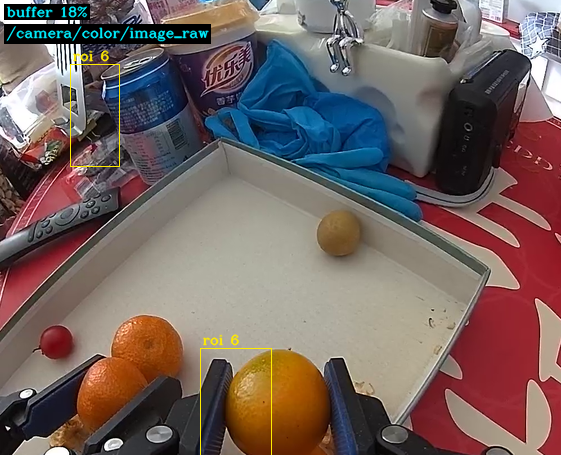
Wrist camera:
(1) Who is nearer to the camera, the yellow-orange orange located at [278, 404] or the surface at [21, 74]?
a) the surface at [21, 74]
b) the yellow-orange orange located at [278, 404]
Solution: b
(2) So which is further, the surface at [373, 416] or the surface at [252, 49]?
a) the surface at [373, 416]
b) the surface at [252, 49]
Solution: b
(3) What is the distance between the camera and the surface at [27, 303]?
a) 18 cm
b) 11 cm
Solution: a
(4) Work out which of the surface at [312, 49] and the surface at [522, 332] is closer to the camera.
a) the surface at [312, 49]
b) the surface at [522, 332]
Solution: b
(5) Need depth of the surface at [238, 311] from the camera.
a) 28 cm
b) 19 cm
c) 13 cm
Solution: b
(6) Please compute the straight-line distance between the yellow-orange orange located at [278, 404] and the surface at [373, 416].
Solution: 3 cm
